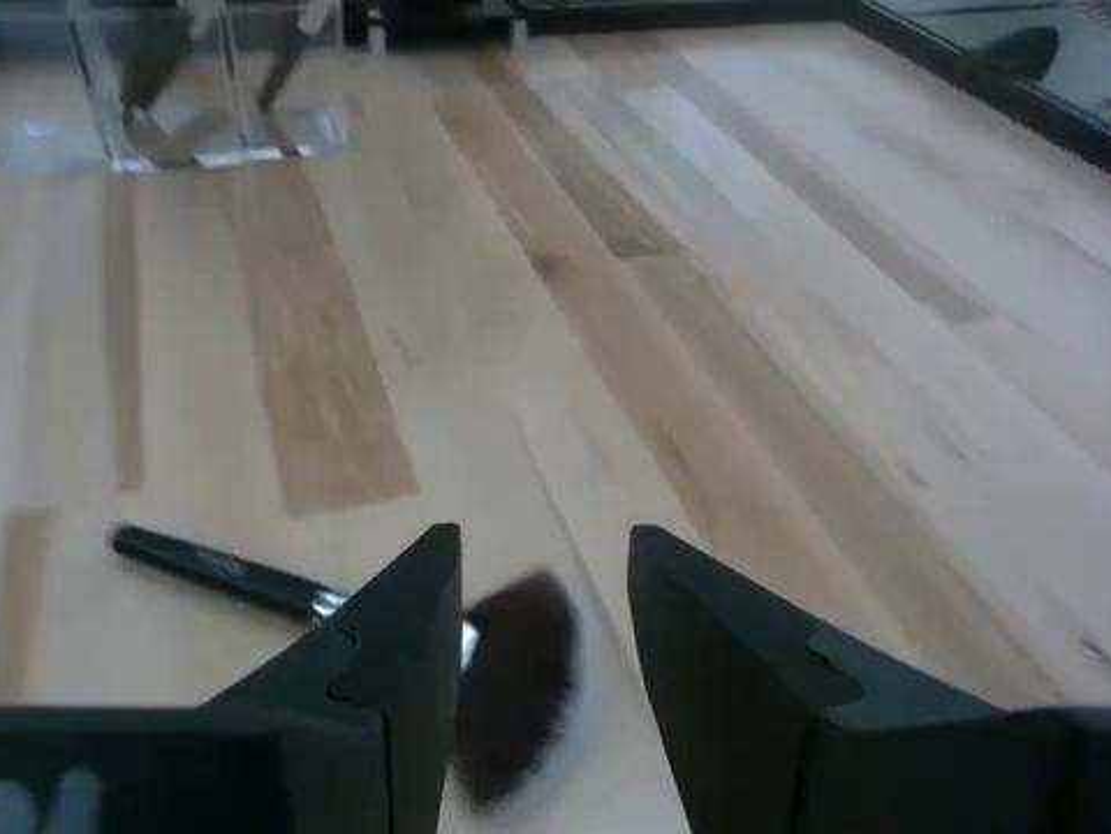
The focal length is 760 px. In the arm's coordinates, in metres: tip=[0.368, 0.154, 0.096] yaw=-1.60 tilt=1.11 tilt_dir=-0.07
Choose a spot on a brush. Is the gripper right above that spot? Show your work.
Brush: at (521, 693)
Where the gripper would land: (480, 796)
Error right in the image ≈ 0.011 m
Error up in the image ≈ 0.026 m
Image right, in the arm's axes = (cos(yaw), sin(yaw)) = (cos(-1.60), sin(-1.60)) = (-0.029, -1.000)
Image up, in the arm's axes = (-sin(yaw), cos(yaw)) = (1.000, -0.029)
Move = error right * image right + error up * image up = 0.011 * (-0.029, -1.000) + 0.026 * (1.000, -0.029) = (0.026, -0.012) m
Target = tip + move = (0.368, 0.154) + (0.026, -0.012) = (0.394, 0.142) m
Length of the move = sqrt(0.026^2 + (-0.012)^2) = 0.029 m
Lined up (within 0.02 m)? 0.029 >= 0.02, so no
